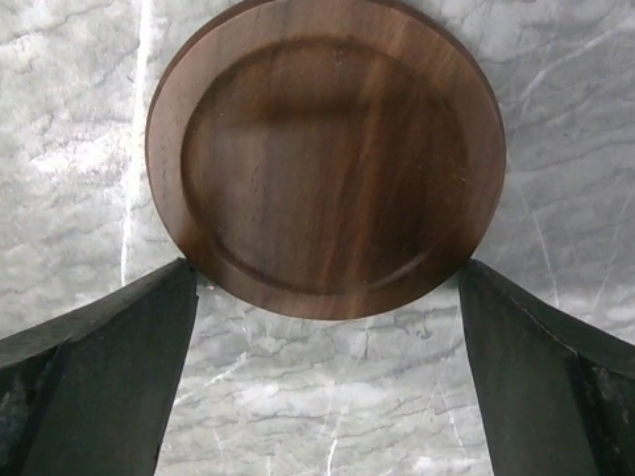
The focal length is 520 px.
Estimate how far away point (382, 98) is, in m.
0.122
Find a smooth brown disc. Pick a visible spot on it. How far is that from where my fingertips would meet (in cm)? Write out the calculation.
Where the fingertips would meet: at (327, 270), depth ≈ 14.9 cm
Smooth brown disc: at (326, 143), depth ≈ 12.7 cm
Ahead = object depth - fingertip depth = 12.7 - 14.9 = -2.2 cm
Right of the fingertips ≈ 0.0 cm
Down from the fingertips ≈ -3.4 cm
Distance = √(ahead² + right² + down²) = √((-2.2)² + 0.0² + (-3.4)²) = 4.0 cm
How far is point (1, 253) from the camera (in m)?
0.149
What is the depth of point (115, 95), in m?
0.127
